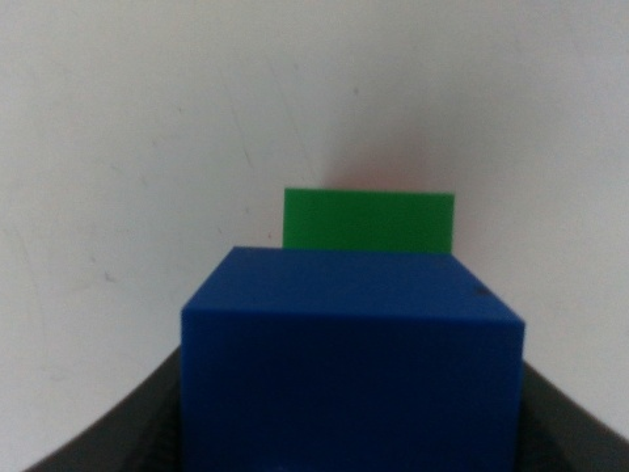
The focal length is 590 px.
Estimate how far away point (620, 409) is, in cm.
25.7
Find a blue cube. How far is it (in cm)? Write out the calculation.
Position in the image: (351, 348)
Opposite edges: (181, 359), (520, 359)
Size in pixels = 520 − 181 = 339 px
Real size ≈ 5.2 cm
Distance from the camera = focal length × real size / size in pixels = 590 × 5.2 / 339 = 9.1 cm
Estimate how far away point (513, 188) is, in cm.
25.9
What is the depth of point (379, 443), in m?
0.091
